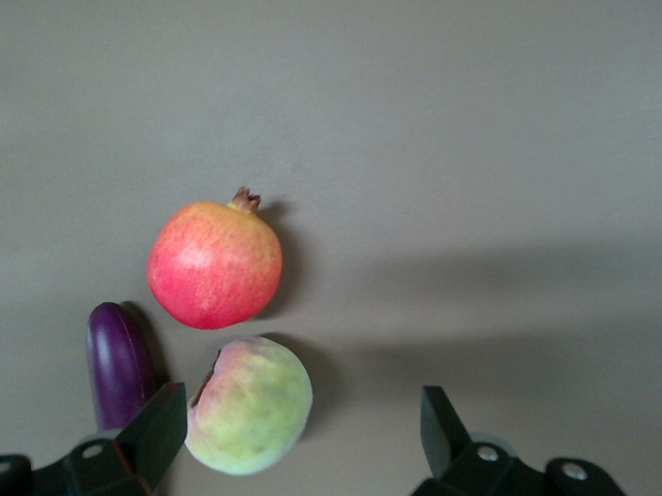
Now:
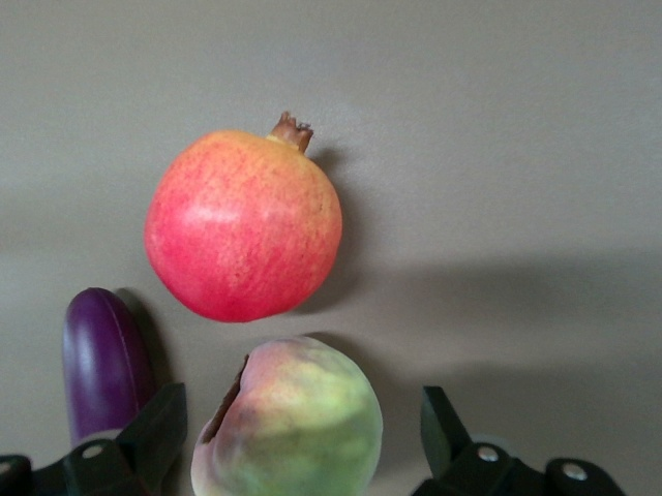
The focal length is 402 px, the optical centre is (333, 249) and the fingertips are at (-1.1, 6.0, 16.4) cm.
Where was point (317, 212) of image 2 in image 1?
[260, 259]
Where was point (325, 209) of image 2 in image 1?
[266, 256]
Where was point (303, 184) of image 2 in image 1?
[251, 242]
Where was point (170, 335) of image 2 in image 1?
[164, 335]
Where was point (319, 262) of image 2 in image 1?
[263, 290]
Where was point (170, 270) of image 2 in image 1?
[165, 298]
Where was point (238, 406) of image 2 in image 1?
[211, 384]
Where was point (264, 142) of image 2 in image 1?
[226, 211]
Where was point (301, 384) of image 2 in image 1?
[252, 369]
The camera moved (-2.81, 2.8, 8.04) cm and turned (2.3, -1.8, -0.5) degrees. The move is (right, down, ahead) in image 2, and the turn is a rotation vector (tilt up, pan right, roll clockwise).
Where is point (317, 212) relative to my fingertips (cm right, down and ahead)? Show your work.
Same point in image 1: (260, 259)
Lens distortion: small
Without the rotation = (260, 259) rotated by (-2.3, 1.8, 0.5) degrees = (273, 274)
Disparity in y = 274 − 212 = 62 px
Pixels from centre = 274 − 249 = 25 px
Depth = (focal length × move down − pixels from centre × move ahead) ÷ disparity = (402 × 2.8 − 25 × 8.04) ÷ 62 = (1125.6 − 201) ÷ 62 = 924.6 ÷ 62 = 14.9 cm
Right of the camera = (x − centre x) × depth ÷ focal length = (317 − 333) × 14.9 ÷ 402 = -0.6 cm
Down from the camera = (y − centre y) × depth ÷ focal length = (212 − 249) × 14.9 ÷ 402 = -1.4 cm
From the fingertips = (right, down, depth) − fingertips = (-0.6, -1.4, 14.9) − (-1.1, 6.0, 16.4) = (0.5, -7.4, -1.5) cm
Between the fingers? no
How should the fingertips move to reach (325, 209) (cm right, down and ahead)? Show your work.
Same point in image 1: (266, 256)
Lens distortion: small
Without the rotation = (266, 256) rotated by (-2.3, 1.8, 0.5) degrees = (279, 272)
Disparity in y = 272 − 209 = 63 px
Pixels from centre = 272 − 249 = 23 px
Depth = (focal length × move down − pixels from centre × move ahead) ÷ disparity = (402 × 2.8 − 23 × 8.04) ÷ 63 = (1125.6 − 184.92) ÷ 63 = 940.68 ÷ 63 = 14.9 cm
Right of the camera = (x − centre x) × depth ÷ focal length = (325 − 333) × 14.9 ÷ 402 = -0.3 cm
Down from the camera = (y − centre y) × depth ÷ focal length = (209 − 249) × 14.9 ÷ 402 = -1.5 cm
From the fingertips = (right, down, depth) − fingertips = (-0.3, -1.5, 14.9) − (-1.1, 6.0, 16.4) = (0.8, -7.5, -1.5) cm
Between the fingers? no
